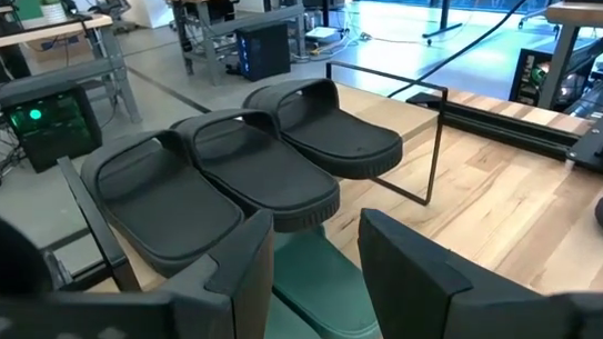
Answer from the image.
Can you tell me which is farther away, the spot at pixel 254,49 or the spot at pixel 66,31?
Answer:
spot at pixel 254,49
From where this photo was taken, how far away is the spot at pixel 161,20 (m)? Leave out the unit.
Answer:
5.73
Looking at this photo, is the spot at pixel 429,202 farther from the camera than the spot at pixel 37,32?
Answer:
No.
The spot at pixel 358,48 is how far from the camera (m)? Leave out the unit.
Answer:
3.96
